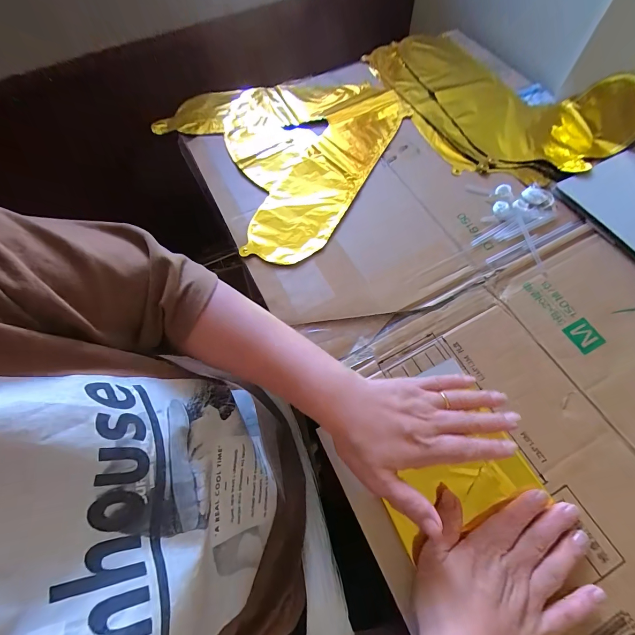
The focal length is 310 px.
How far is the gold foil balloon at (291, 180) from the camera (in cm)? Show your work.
Opposite edges: (152, 125), (400, 125)
Physical size ~ 39.4 cm
Apparent size = 400 - 152 = 248 px
Distance = focal length * physical size / apparent size = 310 * 39.4 / 248 = 49.2 cm
